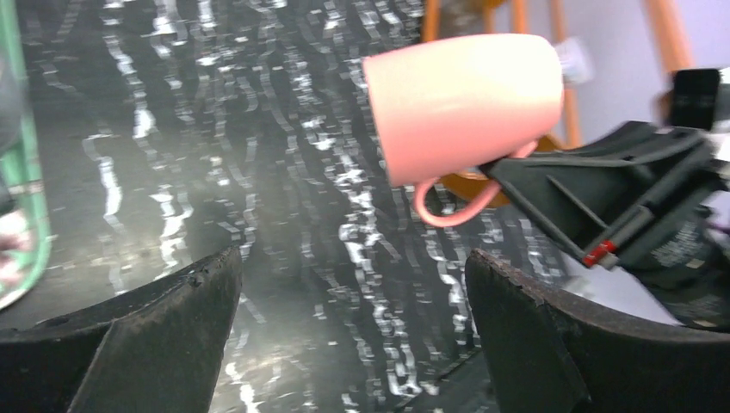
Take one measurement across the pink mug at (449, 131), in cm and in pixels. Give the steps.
Physical size ≈ 10.2 cm
Endpoints: (381, 147), (561, 106)
Size in the image = √((561 − 381)² + (147 − 106)²) = 185 px
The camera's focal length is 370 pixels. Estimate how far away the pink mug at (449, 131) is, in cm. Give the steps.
Distance = focal length × physical size / size in the image = 370 × 10.2 / 185 = 20.4 cm
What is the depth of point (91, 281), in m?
0.28
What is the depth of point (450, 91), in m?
0.20
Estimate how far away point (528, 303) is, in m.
0.09
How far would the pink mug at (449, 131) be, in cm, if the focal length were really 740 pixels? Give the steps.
Distance = focal length × physical size / size in the image = 740 × 10.2 / 185 = 40.8 cm
